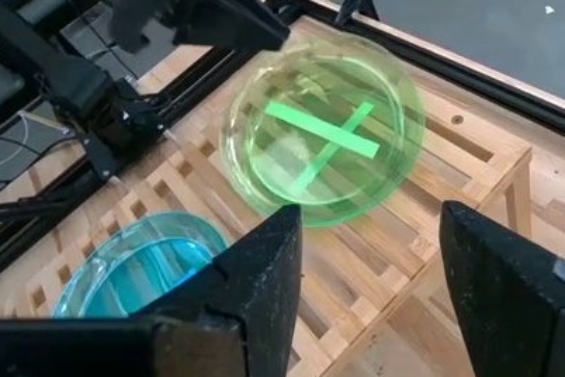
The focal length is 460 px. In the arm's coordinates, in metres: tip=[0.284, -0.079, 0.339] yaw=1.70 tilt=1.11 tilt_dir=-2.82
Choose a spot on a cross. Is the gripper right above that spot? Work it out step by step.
Cross: pixel (323, 132)
Going straight down, the gripper lands: below the image
Error right in the image ~ -0.083 m
Error up in the image ~ 0.205 m
Image right, in the arm's axes = (cos(yaw), sin(yaw)) = (cos(1.70), sin(1.70)) = (-0.129, 0.992)
Image up, in the arm's axes = (-sin(yaw), cos(yaw)) = (-0.992, -0.129)
Move = error right * image right + error up * image up = -0.083 * (-0.129, 0.992) + 0.205 * (-0.992, -0.129) = (-0.193, -0.109) m
New position = tip + move = (0.284, -0.079) + (-0.193, -0.109) = (0.091, -0.188) m
Length of the move = sqrt((-0.193)**2 + (-0.109)**2) = 0.222 m
Lined up (within 0.02 m)? 0.222 >= 0.02, so no
